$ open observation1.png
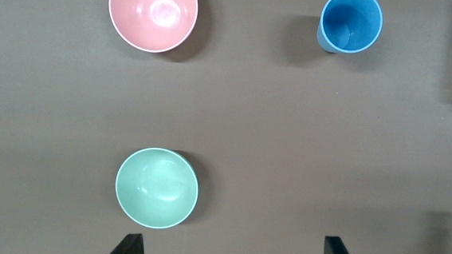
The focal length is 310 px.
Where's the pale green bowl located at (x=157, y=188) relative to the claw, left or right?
left
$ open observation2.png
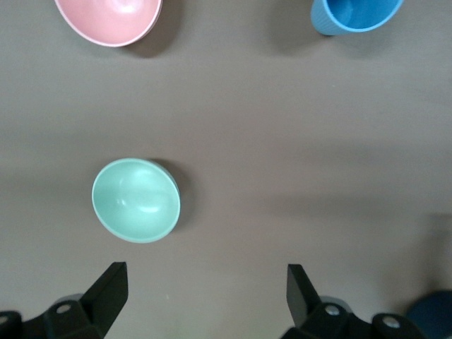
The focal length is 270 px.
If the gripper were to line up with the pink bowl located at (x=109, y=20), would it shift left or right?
left
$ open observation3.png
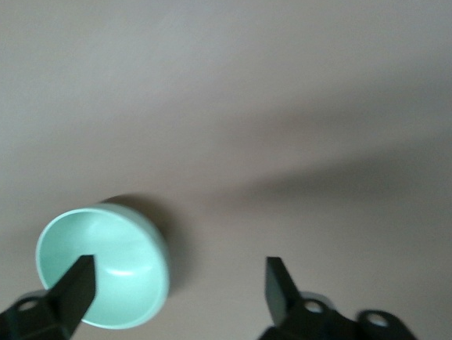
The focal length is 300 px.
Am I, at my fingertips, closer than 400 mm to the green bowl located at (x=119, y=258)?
yes
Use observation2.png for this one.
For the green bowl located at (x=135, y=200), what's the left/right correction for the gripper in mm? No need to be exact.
141 mm to the left
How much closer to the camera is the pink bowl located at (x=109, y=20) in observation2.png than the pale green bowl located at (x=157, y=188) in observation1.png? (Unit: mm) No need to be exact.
173 mm
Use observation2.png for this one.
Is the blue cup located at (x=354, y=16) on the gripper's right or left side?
right
